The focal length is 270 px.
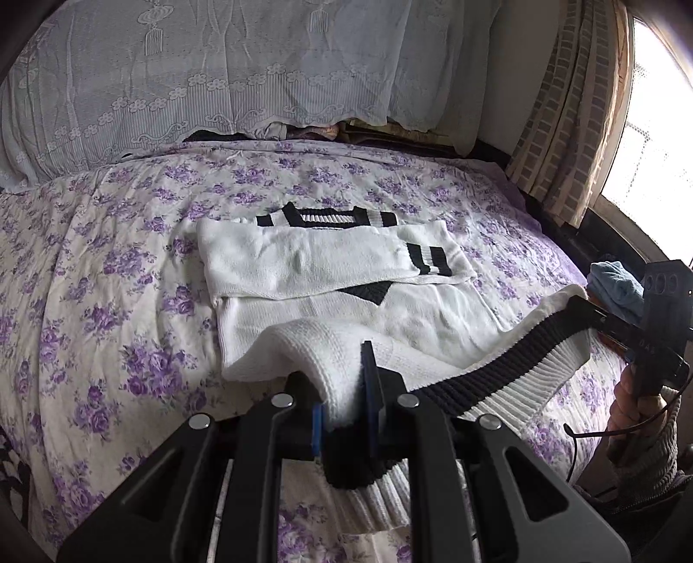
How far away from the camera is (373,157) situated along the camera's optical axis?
0.620m

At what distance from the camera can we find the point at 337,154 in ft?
1.988

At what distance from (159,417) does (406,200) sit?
0.575 m

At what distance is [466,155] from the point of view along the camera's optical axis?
88.9 centimetres

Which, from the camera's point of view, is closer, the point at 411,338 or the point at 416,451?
the point at 416,451

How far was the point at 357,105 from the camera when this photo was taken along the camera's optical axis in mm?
651

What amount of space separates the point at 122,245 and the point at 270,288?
234 millimetres

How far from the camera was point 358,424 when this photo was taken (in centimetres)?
8.4

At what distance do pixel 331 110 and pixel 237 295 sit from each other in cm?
64.5

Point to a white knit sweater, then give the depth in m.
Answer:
(312, 264), 0.315 m

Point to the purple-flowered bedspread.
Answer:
(108,303)

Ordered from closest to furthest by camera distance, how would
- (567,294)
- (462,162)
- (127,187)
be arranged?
(567,294) → (127,187) → (462,162)

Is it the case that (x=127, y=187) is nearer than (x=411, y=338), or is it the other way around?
(x=411, y=338)

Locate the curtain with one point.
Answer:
[563,113]

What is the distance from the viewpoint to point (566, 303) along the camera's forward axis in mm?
177

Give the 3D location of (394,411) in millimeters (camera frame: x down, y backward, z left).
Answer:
(39, -75, -16)

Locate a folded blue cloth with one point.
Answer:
(614,287)

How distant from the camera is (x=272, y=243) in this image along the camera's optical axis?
0.333 meters

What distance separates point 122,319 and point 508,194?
1.032 metres

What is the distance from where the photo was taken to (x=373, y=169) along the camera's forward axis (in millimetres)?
612

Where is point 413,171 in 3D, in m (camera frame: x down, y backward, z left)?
(-0.305, -0.659, -0.191)
